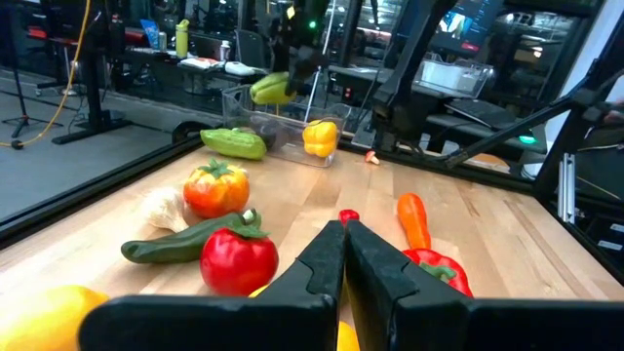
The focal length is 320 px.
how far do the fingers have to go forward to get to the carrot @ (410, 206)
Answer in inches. 13 in from the fingertips.
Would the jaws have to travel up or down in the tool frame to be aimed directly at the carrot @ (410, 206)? It's down in the gripper's frame.
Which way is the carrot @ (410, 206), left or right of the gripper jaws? Right, as far as I can tell.
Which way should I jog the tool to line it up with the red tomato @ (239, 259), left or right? The red tomato @ (239, 259)? left.
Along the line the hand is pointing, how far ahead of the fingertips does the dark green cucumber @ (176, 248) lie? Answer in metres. About 0.18 m.
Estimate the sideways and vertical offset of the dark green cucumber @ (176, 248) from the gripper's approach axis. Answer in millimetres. Move 151 mm left and 119 mm down.
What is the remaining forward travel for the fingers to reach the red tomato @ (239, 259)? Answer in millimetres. 141 mm.
